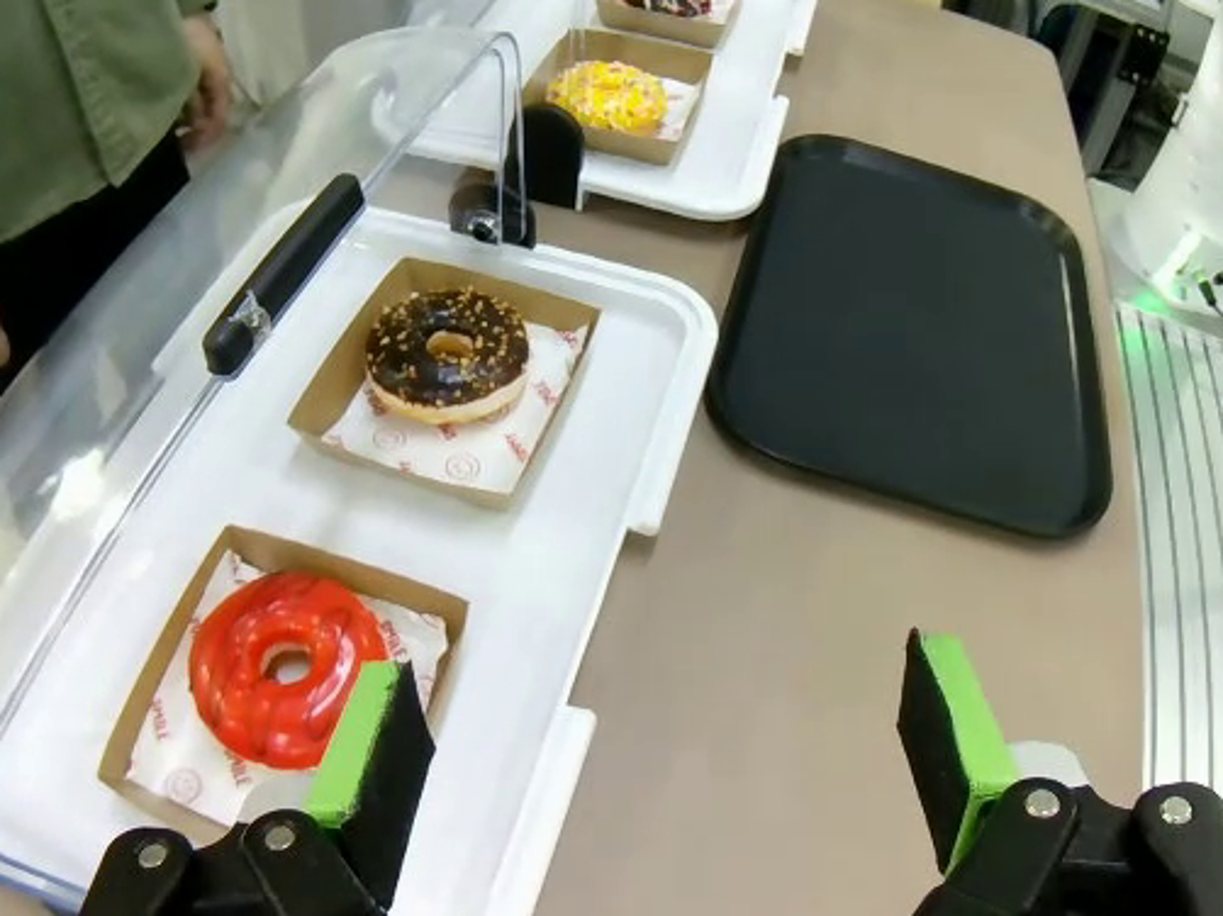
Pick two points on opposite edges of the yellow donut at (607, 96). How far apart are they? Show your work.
Actual size ≈ 9.2 cm
Edge pixels: (549, 88), (665, 104)
Size in pixels = √((665 - 549)² + (104 - 88)²) = 117 px
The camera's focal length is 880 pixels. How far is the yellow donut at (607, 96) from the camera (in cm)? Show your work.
Distance = focal length · actual size / size in pixels = 880 · 9.2 / 117 = 69.2 cm
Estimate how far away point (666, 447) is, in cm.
46.7
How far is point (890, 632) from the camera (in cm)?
43.2
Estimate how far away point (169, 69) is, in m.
0.684
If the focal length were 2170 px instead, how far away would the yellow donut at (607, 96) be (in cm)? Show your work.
Distance = focal length · actual size / size in pixels = 2170 · 9.2 / 117 = 170.6 cm
